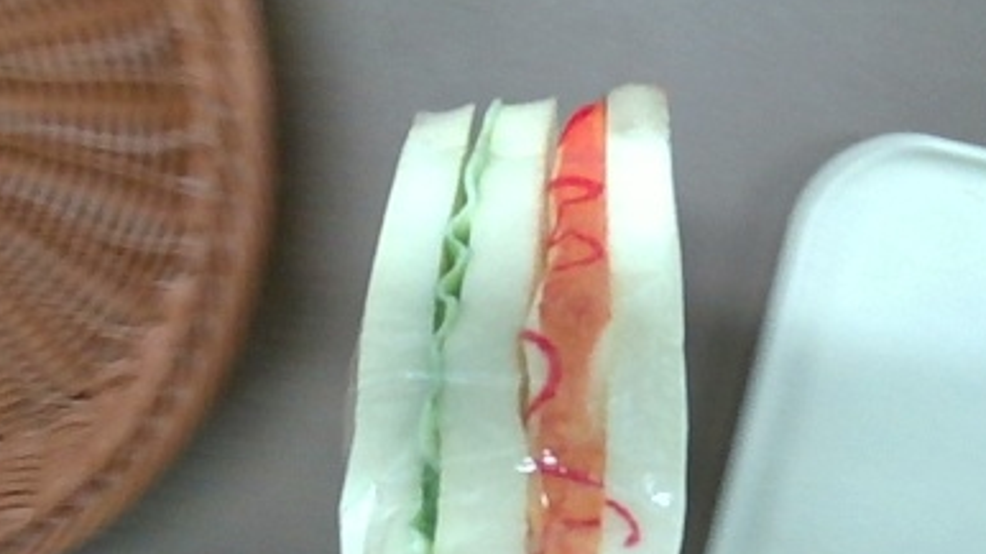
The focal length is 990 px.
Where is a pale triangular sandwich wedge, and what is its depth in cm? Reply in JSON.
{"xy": [524, 506], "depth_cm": 12.6}
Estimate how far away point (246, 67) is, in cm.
24.8
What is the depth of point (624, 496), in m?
0.130
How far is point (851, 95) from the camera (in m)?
0.297
